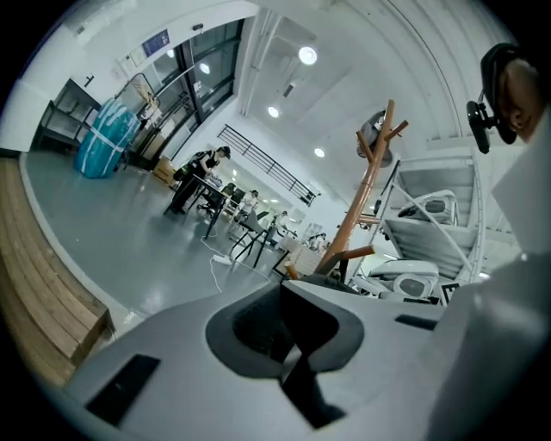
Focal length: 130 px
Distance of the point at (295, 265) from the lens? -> Somewhere near 1.88 meters.
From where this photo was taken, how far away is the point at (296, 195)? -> 6.41 meters, roughly.
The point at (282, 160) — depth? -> Close to 5.96 meters.
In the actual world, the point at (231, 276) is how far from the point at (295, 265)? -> ~0.98 meters
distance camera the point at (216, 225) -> Close to 2.98 meters.
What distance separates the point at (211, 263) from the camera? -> It's 1.30 meters away.
